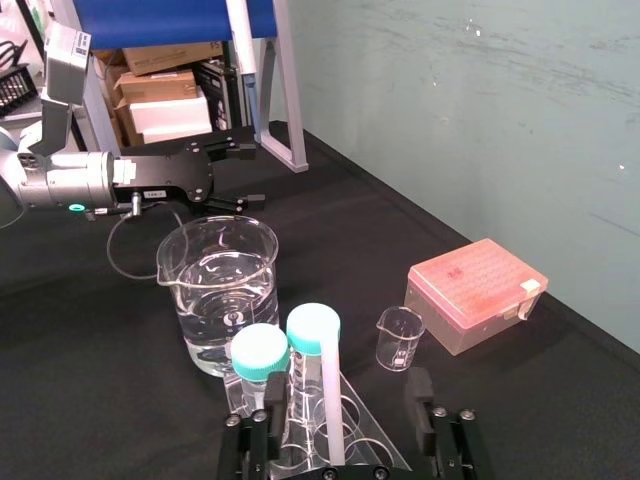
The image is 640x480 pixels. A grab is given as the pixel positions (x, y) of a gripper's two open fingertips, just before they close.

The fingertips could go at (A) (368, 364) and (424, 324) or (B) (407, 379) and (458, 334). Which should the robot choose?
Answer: A

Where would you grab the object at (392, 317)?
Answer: [[364, 334], [431, 351]]

